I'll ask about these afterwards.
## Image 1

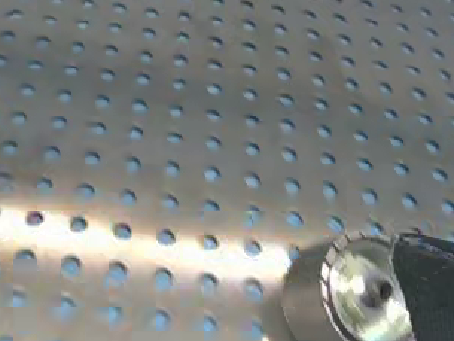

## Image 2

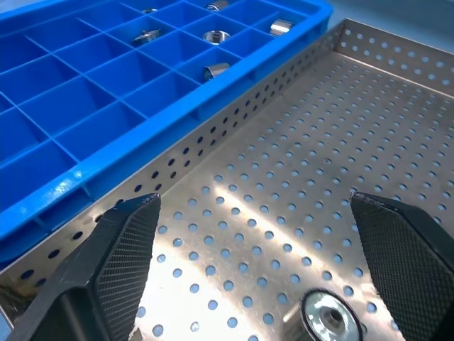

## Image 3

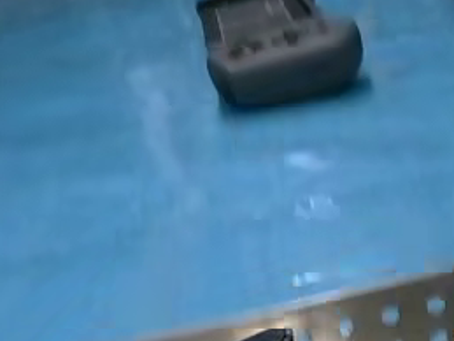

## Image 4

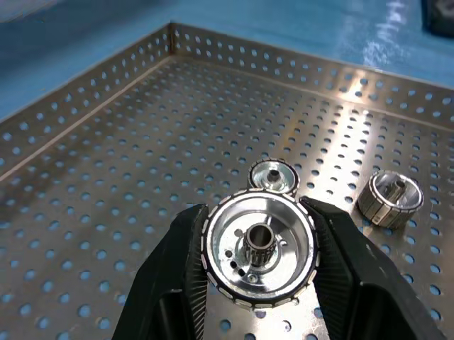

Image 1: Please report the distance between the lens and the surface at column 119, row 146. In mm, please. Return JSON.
{"estimate_mm": 234}
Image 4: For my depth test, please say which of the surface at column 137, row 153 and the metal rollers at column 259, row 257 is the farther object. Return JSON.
{"estimate": "surface at column 137, row 153"}
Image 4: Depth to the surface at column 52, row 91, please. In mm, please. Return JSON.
{"estimate_mm": 247}
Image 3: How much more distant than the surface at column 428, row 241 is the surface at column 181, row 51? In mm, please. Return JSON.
{"estimate_mm": 270}
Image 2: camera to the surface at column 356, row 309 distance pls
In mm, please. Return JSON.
{"estimate_mm": 181}
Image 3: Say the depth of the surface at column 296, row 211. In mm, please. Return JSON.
{"estimate_mm": 299}
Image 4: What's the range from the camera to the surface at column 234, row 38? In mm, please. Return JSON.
{"estimate_mm": 343}
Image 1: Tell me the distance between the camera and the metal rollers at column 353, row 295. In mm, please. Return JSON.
{"estimate_mm": 187}
